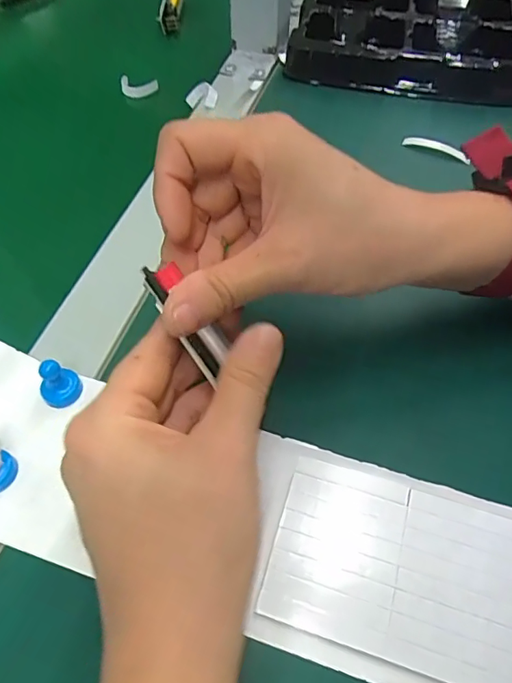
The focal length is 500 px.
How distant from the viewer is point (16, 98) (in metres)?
1.22

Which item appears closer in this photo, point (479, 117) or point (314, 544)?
point (314, 544)

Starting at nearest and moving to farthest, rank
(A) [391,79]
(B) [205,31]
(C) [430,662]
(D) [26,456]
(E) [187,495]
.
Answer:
(E) [187,495] → (C) [430,662] → (D) [26,456] → (A) [391,79] → (B) [205,31]

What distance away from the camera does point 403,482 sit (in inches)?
8.58

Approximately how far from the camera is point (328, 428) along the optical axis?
0.24 meters

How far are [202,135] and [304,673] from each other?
0.20 metres

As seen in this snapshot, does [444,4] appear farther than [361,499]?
Yes

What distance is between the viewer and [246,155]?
18.4cm

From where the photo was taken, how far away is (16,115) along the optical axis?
1.24 meters

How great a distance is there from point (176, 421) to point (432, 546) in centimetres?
11.6

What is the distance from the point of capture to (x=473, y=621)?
187mm

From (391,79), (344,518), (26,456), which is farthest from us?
(391,79)

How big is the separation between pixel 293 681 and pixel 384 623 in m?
0.04

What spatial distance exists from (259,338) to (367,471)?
84mm

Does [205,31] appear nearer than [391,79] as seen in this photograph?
No

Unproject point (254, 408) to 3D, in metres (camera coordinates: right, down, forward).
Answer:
(0.000, 0.023, 0.174)

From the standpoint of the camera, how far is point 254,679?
18.1 centimetres

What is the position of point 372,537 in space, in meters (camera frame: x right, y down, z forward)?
(0.047, 0.080, 0.204)

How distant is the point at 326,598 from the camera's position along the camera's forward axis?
0.628ft

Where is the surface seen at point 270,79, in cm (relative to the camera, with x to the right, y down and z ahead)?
(1.2, -21.3, 41.0)

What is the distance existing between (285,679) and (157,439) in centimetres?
10.1

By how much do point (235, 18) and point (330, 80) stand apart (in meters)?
0.10

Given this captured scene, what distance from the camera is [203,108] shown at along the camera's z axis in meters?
0.38
